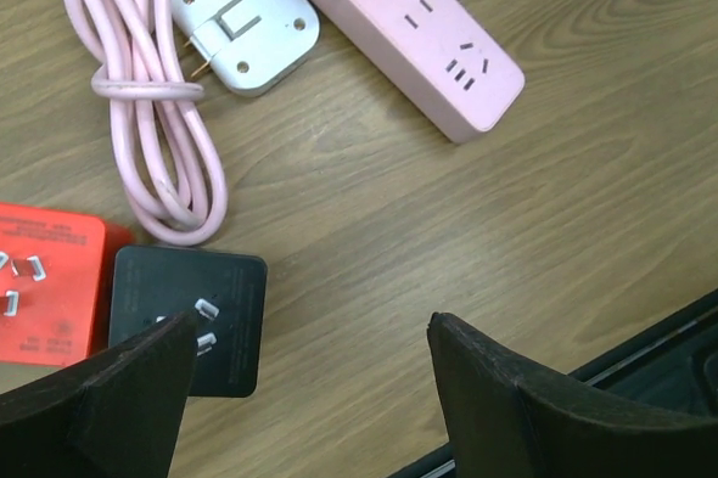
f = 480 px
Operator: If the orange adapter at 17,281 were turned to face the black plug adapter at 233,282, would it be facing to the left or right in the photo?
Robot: right
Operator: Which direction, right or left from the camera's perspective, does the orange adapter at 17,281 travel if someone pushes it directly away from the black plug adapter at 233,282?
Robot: left
